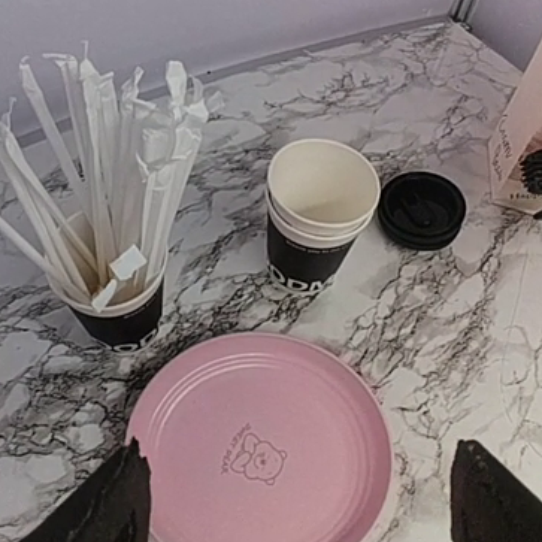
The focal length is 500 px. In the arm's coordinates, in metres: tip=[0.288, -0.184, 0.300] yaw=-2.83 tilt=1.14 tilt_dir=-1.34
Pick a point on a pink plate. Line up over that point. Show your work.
Pink plate: pixel (263, 438)
Spot straight below the gripper: (237, 538)
Gap right in the picture ≈ 0.018 m
Gap up in the picture ≈ 0.081 m
Picture right, in the arm's axes = (cos(yaw), sin(yaw)) = (cos(-2.83), sin(-2.83)) = (-0.952, -0.307)
Picture up, in the arm's axes = (-sin(yaw), cos(yaw)) = (0.307, -0.952)
Move = gap right × picture right + gap up × picture up = 0.018 × (-0.952, -0.307) + 0.081 × (0.307, -0.952) = (0.008, -0.083) m
New position = tip + move = (0.288, -0.184) + (0.008, -0.083) = (0.296, -0.267) m
Length of the move = √(0.008² + (-0.083)²) = 0.083 m
Lined up before the move (within 0.02 m)? 0.083 ≥ 0.02, so no
